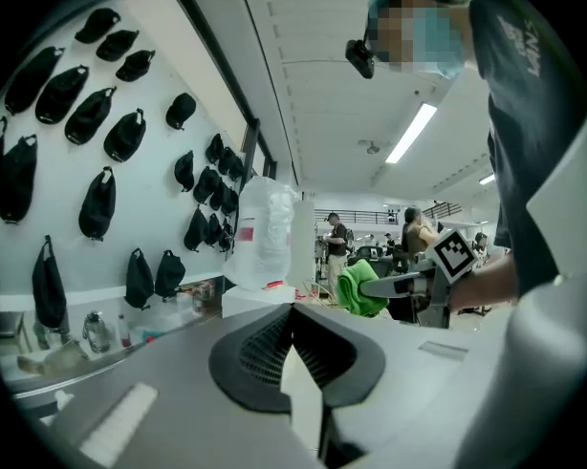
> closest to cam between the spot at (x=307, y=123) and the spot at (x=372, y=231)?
the spot at (x=307, y=123)
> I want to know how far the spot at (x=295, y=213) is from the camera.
7.2 feet
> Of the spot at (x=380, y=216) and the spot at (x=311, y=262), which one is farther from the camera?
the spot at (x=380, y=216)
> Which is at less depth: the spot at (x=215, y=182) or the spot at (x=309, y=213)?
the spot at (x=215, y=182)
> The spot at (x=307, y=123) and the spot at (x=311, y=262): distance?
6.7 feet
